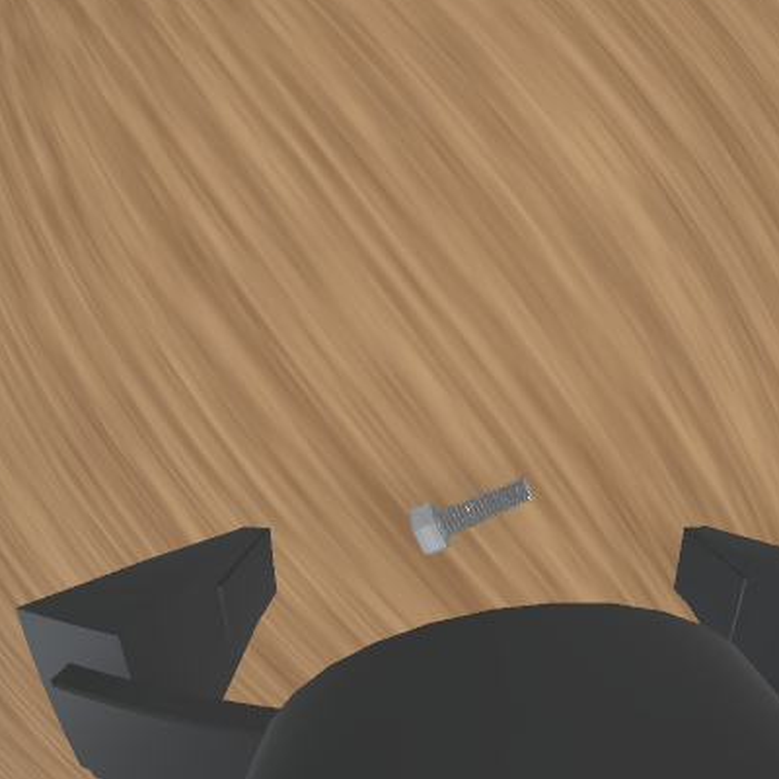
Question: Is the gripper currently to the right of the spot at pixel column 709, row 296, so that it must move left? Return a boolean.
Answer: False

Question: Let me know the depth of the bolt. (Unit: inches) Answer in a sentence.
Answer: The estimated depth of the bolt from the camera is 5 inches.

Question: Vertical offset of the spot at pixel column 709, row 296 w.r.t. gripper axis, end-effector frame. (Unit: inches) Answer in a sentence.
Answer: The gripper-frame vertical offset from the gripper line to the spot at pixel column 709, row 296 comes out to 3 inches up.

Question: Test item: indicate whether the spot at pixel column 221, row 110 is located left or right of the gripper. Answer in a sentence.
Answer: To bring the tool in line with the spot at pixel column 221, row 110, nudge it left.

